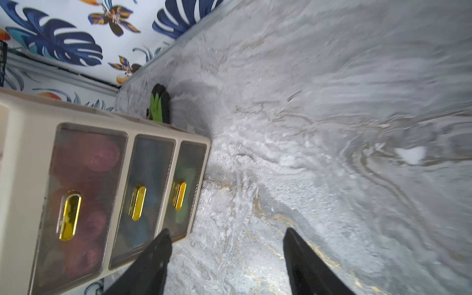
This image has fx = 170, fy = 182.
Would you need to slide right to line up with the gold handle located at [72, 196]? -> Nope
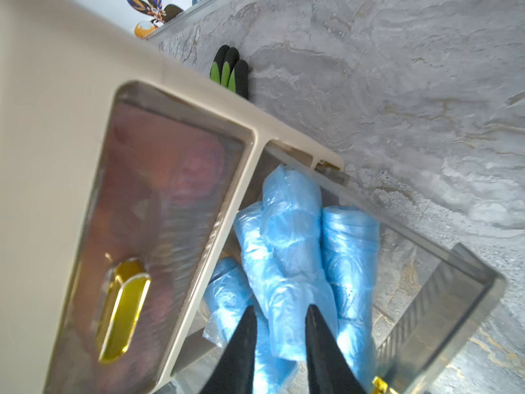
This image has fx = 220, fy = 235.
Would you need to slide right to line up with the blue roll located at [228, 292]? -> Nope
